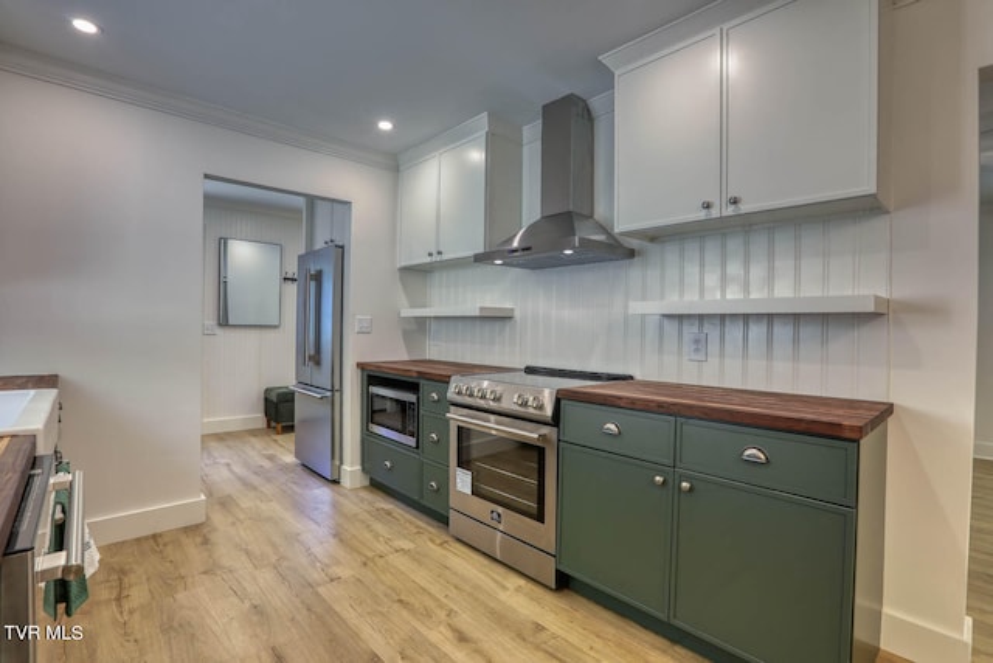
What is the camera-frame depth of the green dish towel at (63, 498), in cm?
101.0
